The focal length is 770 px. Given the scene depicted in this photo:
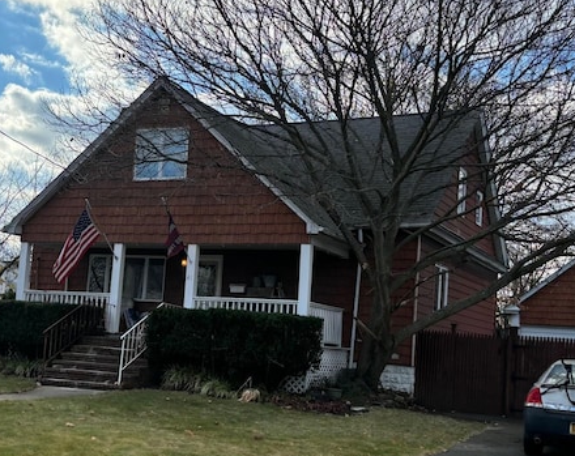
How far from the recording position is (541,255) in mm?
16021

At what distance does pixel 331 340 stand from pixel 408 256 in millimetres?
2825

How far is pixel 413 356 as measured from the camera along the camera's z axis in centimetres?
1793

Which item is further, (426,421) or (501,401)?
(501,401)

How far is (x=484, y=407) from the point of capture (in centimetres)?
1709

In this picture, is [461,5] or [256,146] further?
[256,146]

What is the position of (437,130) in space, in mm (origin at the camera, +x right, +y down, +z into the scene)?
(3851, -2521, 19731)

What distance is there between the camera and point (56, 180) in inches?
781

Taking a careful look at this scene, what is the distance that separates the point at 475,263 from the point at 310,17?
11.4m

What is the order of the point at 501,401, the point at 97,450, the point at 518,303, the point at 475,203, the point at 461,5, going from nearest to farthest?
the point at 97,450 < the point at 461,5 < the point at 501,401 < the point at 475,203 < the point at 518,303

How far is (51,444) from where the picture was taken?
895 centimetres

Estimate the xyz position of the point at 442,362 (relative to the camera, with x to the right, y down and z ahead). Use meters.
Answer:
(3.62, 3.14, 17.79)

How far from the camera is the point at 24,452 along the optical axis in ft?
27.6

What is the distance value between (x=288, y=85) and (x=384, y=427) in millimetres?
7124

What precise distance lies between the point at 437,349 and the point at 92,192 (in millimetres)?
9430

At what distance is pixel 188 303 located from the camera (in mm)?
17709

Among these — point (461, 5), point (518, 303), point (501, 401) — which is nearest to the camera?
point (461, 5)

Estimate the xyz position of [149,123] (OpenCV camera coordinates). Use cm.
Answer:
(-326, -247, 1823)

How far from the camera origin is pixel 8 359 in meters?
18.0

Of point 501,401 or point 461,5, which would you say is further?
point 501,401

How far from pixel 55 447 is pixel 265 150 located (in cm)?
1230

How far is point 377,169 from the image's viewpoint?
17875 millimetres

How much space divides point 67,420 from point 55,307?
7.31 m
